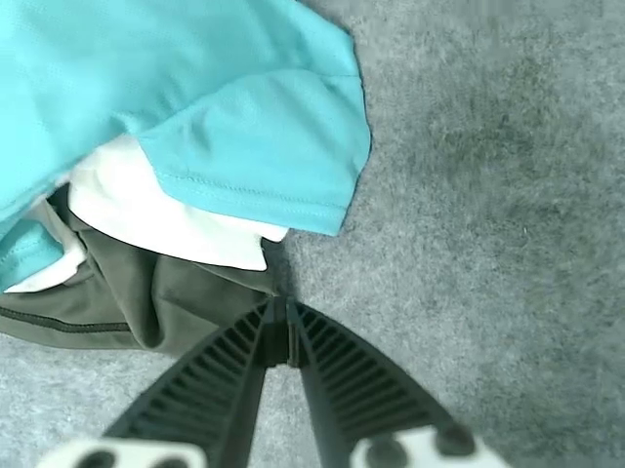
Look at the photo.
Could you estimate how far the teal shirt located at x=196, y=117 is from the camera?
Close to 0.192m.
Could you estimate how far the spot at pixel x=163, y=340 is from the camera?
Close to 0.236m.
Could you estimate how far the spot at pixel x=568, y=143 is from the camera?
Close to 0.244m.
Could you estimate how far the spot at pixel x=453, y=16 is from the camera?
Close to 0.253m.
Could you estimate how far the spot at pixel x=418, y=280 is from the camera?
Close to 0.257m.
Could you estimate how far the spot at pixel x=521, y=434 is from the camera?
Close to 0.251m.
